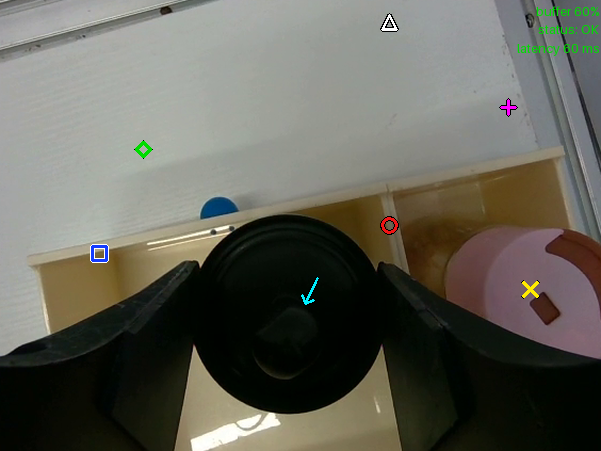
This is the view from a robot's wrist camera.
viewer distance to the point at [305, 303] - 12.6 centimetres
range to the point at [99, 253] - 18.0 centimetres
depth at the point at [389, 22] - 24.4 centimetres
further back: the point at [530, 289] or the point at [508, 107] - The point at [508, 107]
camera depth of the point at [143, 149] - 24.0 centimetres
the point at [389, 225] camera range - 17.6 centimetres
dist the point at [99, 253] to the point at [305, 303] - 10.4 centimetres
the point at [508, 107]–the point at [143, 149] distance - 21.5 centimetres
